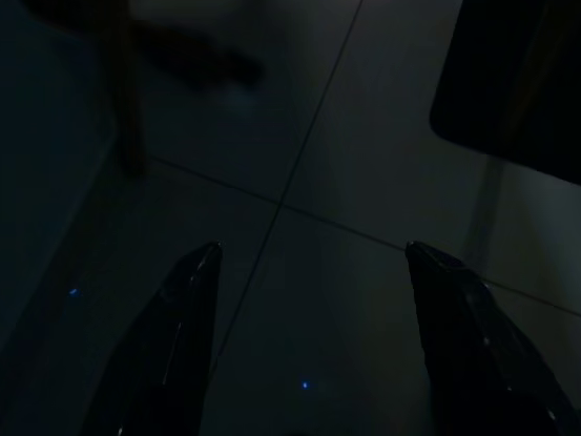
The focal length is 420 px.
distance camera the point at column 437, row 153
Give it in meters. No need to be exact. 0.81m.
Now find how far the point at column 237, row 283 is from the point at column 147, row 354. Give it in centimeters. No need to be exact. 67cm.
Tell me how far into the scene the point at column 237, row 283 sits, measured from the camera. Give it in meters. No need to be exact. 0.74m.
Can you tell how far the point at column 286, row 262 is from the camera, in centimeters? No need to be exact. 75cm.
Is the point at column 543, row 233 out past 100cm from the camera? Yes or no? No.
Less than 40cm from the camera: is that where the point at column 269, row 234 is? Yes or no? No.
